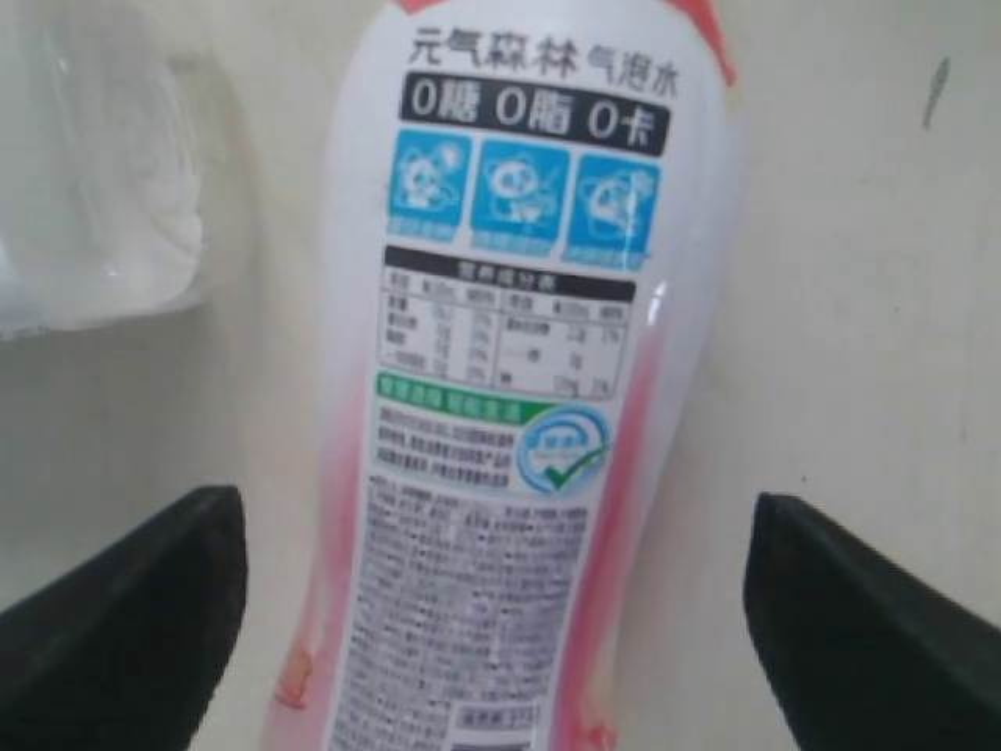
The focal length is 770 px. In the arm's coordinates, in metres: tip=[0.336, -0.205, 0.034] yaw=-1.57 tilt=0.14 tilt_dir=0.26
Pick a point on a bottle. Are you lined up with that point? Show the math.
Bottle: pixel (516, 391)
Going straight down, the gripper lands at: (508, 546)
Error right in the picture ≈ 0.001 m
Error up in the picture ≈ 0.028 m
Picture right, in the arm's axes = (cos(yaw), sin(yaw)) = (cos(-1.57), sin(-1.57)) = (0.001, -1.000)
Picture up, in the arm's axes = (-sin(yaw), cos(yaw)) = (1.000, 0.001)
Move = error right · picture right + error up · picture up = 0.001 · (0.001, -1.000) + 0.028 · (1.000, 0.001) = (0.028, -0.001) m
New position = tip + move = (0.336, -0.205) + (0.028, -0.001) = (0.364, -0.206) m
Distance to move = √(0.028² + (-0.001)²) = 0.028 m
Lined up (within 0.02 m)? 0.028 ≥ 0.02, so no
